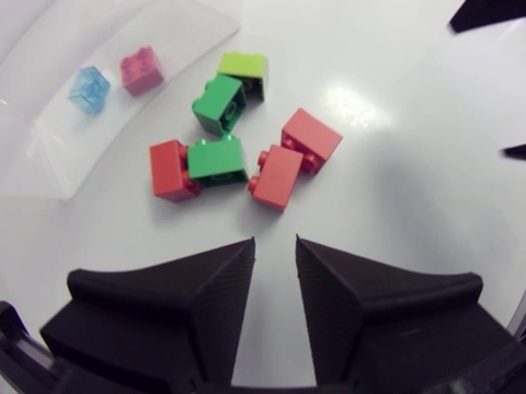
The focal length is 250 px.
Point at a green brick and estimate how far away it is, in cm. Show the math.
Pixel: (215, 158)
Edge pixels: (188, 166), (242, 157)
Span in the image = sqrt((242 - 188)**2 + (166 - 157)**2) = 55 px
True span ~ 3.2 cm
Distance = focal length * true span / span in the image = 250 * 3.2 / 55 = 14.5 cm
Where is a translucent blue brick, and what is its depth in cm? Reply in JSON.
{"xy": [91, 85], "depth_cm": 16.1}
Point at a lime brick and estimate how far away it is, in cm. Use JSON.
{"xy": [242, 66], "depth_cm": 15.2}
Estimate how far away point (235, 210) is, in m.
0.161
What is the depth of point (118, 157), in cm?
17.0
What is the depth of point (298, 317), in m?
0.144
